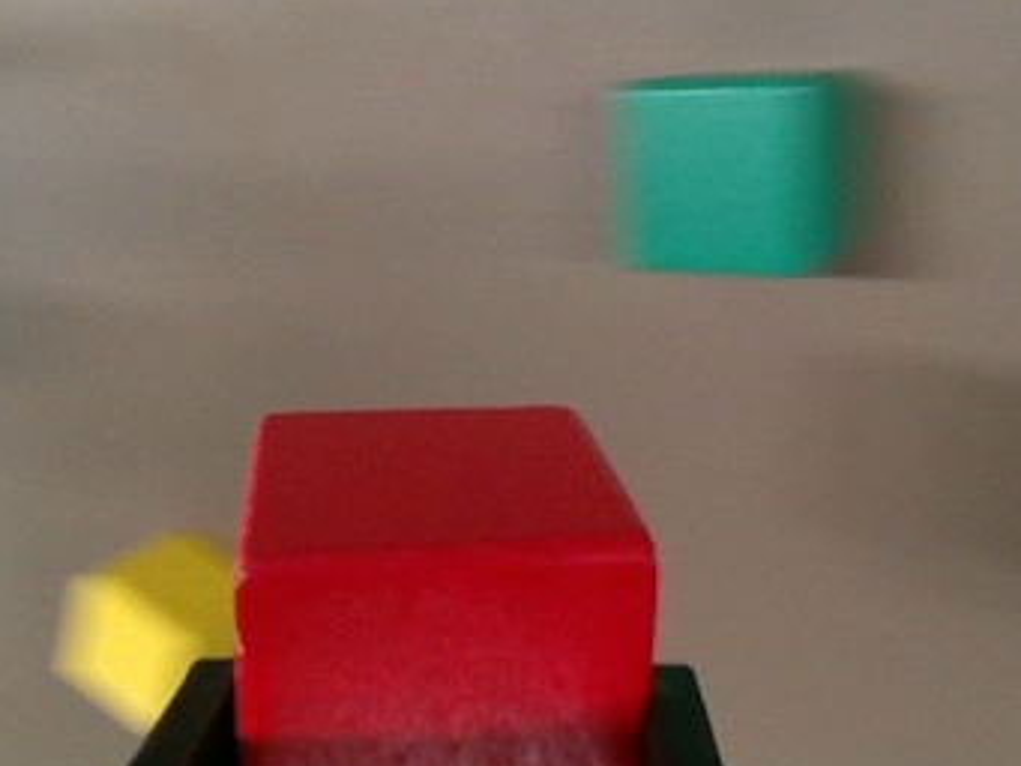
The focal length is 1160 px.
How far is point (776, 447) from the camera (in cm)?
34.1
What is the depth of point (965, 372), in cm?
31.3
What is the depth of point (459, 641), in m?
0.136
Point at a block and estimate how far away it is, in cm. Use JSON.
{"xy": [444, 570], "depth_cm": 13.3}
